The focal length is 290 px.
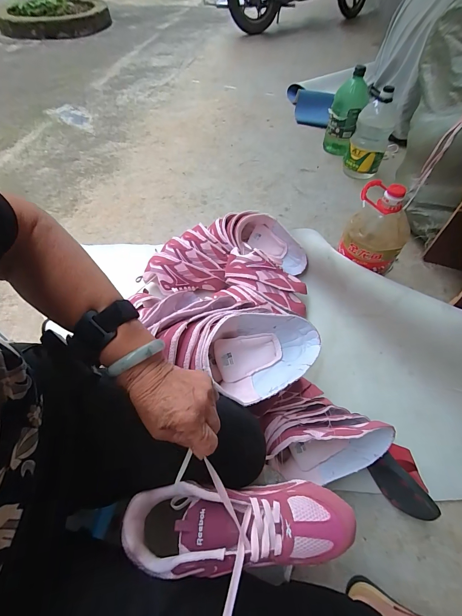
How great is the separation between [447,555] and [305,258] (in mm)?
755

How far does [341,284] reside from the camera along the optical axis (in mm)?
841

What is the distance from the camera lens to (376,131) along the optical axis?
1.216 metres

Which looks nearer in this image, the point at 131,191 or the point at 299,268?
the point at 299,268

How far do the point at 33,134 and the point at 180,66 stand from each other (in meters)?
1.248

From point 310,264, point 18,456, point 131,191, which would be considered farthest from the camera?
point 131,191

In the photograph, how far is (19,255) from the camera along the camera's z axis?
0.273 metres

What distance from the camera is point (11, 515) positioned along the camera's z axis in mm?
230

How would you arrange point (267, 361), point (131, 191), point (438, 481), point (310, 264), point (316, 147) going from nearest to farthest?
1. point (267, 361)
2. point (438, 481)
3. point (310, 264)
4. point (131, 191)
5. point (316, 147)

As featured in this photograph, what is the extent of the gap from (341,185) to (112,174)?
1055 mm

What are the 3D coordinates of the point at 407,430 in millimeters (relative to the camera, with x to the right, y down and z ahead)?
(450, 311, 739)

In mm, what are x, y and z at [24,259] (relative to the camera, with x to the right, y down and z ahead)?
(-194, -45, 272)

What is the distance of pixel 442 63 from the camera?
99.2cm

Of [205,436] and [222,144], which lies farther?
[222,144]

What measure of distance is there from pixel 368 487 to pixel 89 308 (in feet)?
2.265

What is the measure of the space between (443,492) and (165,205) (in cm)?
128.3

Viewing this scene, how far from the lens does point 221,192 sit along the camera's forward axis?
4.162 feet

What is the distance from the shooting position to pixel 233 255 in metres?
0.836

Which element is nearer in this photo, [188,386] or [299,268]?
[188,386]

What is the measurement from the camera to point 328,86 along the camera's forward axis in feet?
6.397

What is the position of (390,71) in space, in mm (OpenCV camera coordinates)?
(863, -1275, 1565)

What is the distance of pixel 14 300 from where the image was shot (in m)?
0.945

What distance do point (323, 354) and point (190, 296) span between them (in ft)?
1.392
